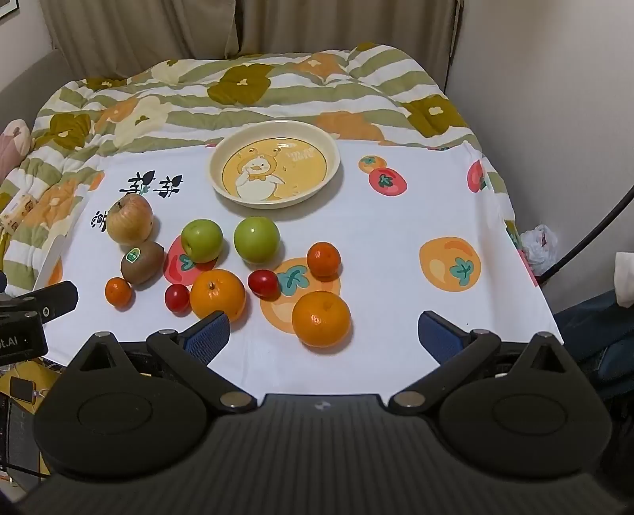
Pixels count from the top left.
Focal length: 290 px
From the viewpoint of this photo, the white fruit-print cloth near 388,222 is 15.4 inches away.
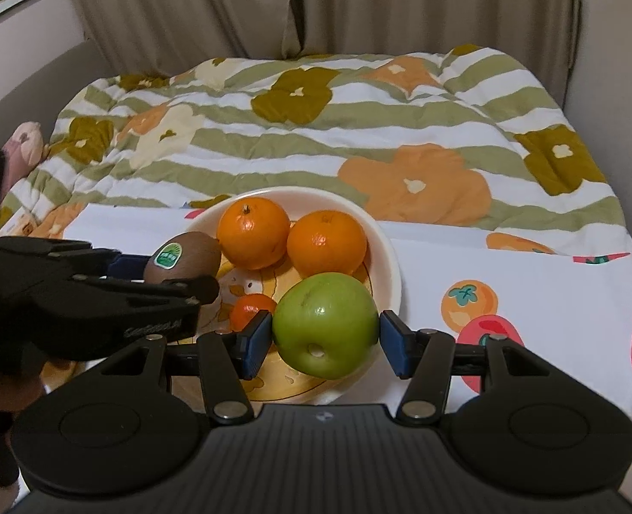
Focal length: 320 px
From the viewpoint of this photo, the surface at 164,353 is 3.2 inches away.
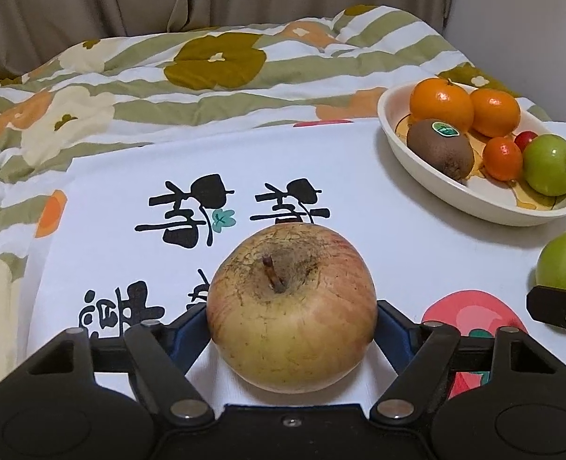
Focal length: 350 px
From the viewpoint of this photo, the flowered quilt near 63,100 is 27.5 inches away.
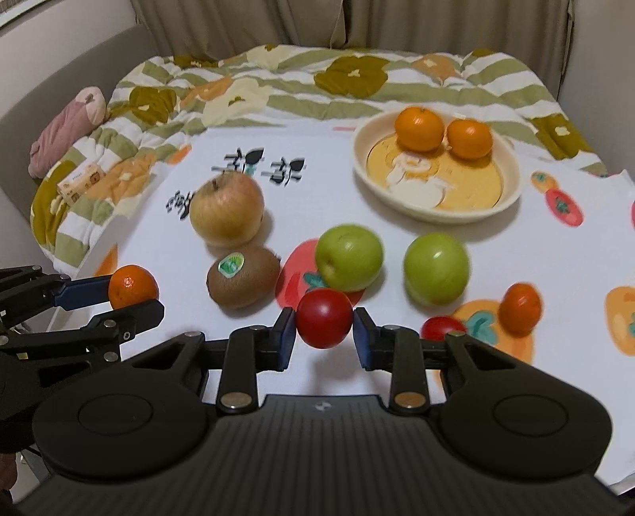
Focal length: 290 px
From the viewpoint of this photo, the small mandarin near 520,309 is 7.2 inches away.
